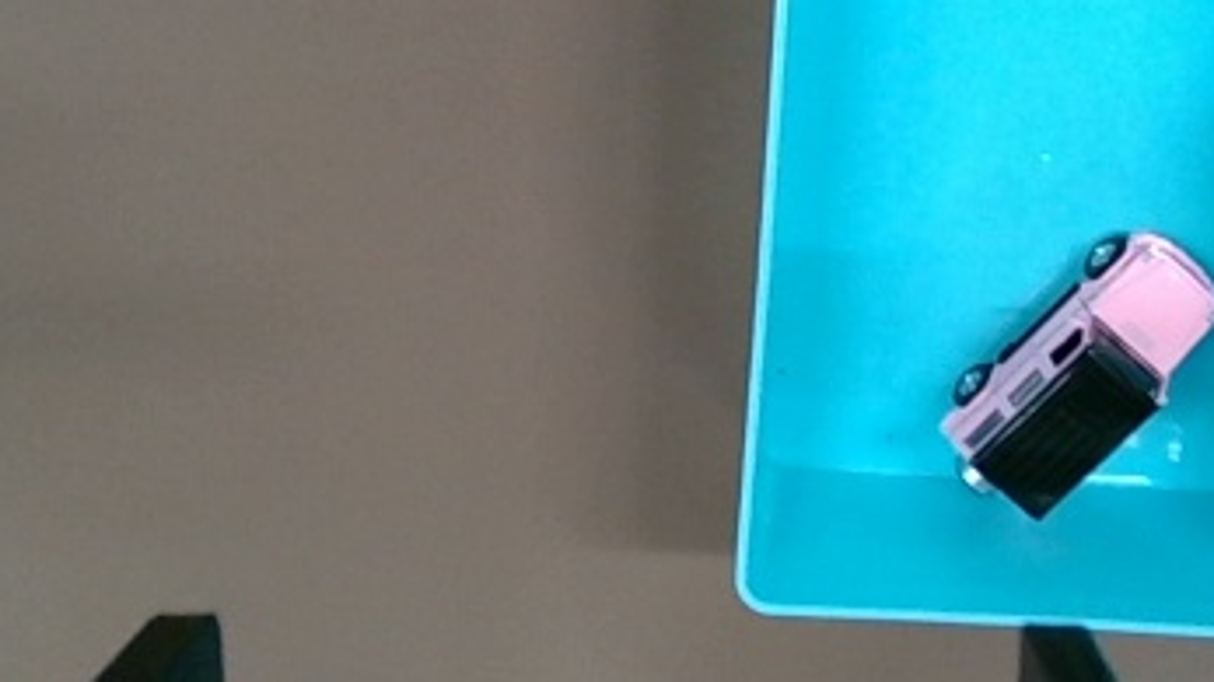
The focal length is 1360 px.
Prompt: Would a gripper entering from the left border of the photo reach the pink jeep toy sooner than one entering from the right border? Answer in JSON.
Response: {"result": "no"}

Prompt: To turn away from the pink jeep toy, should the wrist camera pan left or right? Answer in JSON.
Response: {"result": "left"}

